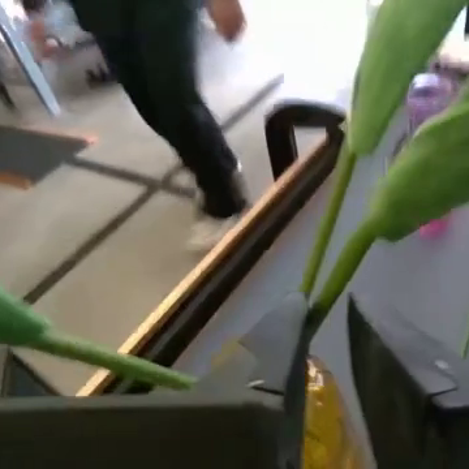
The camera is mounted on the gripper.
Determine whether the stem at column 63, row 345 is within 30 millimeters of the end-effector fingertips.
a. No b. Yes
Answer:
a
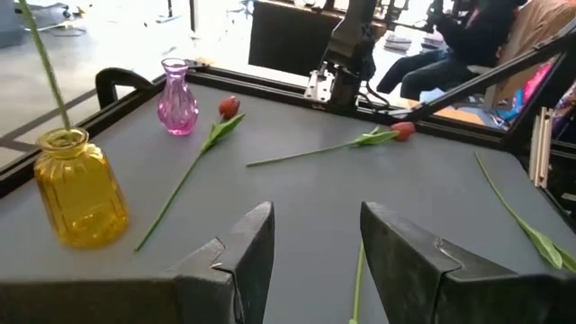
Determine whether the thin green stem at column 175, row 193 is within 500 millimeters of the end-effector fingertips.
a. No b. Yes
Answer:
b
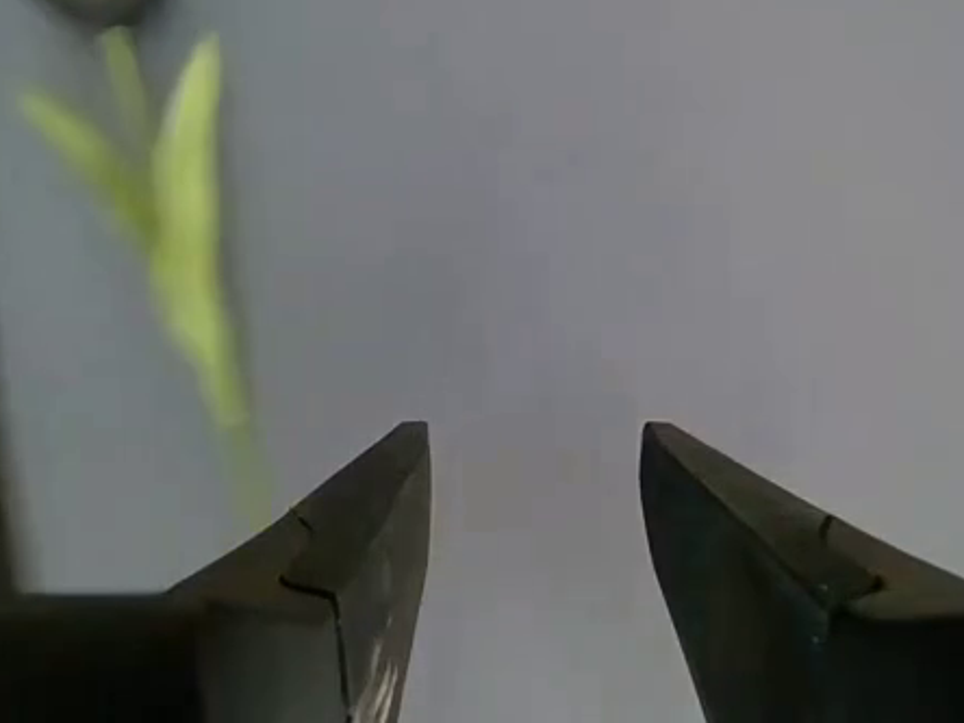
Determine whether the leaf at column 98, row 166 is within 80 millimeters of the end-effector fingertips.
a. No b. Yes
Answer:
a
